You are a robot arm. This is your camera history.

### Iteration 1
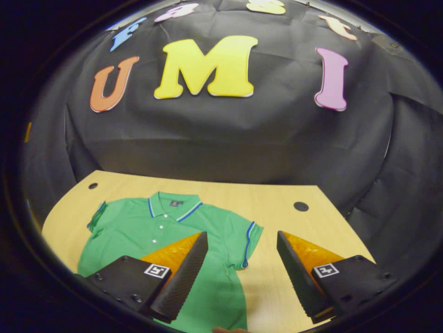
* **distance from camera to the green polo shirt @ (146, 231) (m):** 0.319
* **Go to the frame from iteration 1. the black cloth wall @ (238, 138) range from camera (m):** 0.497

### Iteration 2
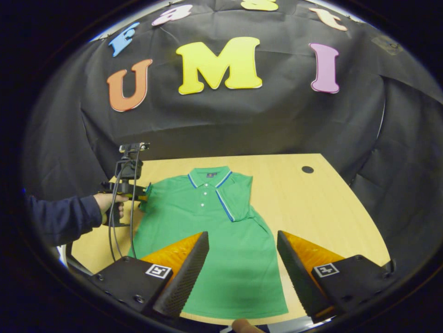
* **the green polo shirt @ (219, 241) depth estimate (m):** 0.333

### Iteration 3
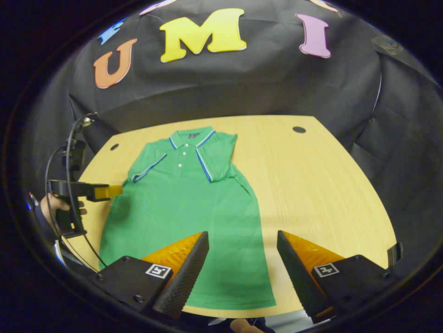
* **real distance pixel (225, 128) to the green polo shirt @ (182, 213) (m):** 0.404
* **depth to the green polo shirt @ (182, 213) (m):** 0.300
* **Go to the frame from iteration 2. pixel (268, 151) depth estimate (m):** 0.696
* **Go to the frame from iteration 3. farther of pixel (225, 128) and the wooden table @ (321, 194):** pixel (225, 128)
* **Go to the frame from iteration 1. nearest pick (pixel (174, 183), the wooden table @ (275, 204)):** wooden table @ (275, 204)
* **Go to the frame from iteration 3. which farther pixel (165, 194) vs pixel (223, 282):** pixel (165, 194)
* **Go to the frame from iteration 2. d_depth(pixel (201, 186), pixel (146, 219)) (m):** 0.138
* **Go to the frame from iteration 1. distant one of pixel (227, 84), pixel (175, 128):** pixel (175, 128)
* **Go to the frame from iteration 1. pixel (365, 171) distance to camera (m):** 0.455
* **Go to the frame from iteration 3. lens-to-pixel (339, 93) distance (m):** 0.445
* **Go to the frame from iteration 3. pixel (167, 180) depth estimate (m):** 0.386
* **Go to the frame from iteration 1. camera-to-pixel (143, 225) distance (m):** 0.335
